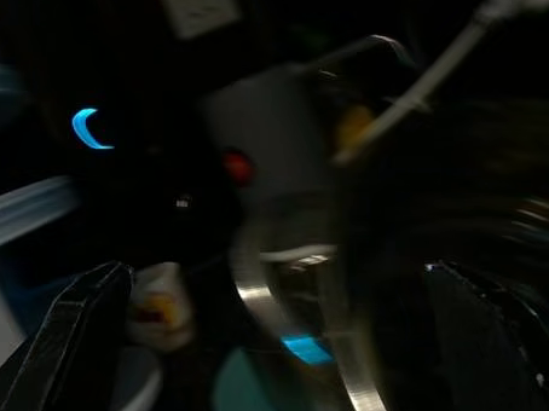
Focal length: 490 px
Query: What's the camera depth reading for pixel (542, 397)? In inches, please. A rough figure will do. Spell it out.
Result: Three inches.
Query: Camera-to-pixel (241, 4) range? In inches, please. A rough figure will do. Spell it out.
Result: Twenty-six inches.
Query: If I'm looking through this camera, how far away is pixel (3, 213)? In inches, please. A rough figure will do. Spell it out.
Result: Fourteen inches.
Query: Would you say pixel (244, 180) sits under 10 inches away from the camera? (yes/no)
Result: No.
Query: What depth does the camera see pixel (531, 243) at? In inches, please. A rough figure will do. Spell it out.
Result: Seven inches.
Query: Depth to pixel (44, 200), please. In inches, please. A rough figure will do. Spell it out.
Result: Fifteen inches.
